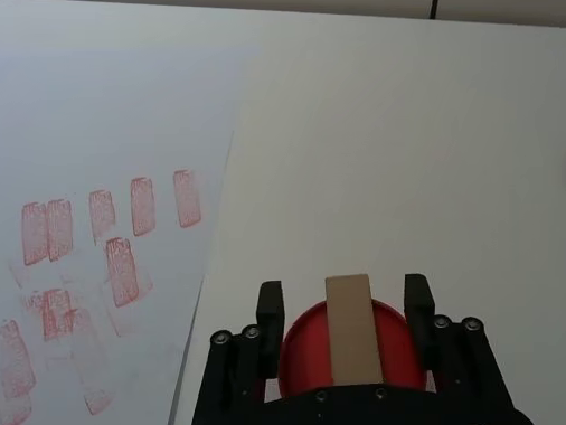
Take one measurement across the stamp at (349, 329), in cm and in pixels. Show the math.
Actual size ≈ 1.6 cm
Endpoints: (329, 332), (375, 327)
Size in the image = √((375 − 329)² + (332 − 327)²) = 46 px
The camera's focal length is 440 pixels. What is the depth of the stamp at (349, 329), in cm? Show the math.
Distance from the camera = focal length × actual size ÷ size in the image = 440 × 1.6 ÷ 46 = 15.3 cm
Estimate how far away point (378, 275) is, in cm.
22.3
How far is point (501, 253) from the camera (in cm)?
23.1
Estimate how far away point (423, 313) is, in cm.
15.4
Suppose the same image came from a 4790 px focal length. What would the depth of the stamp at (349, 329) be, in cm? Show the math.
Distance from the camera = focal length × actual size ÷ size in the image = 4790 × 1.6 ÷ 46 = 166.6 cm
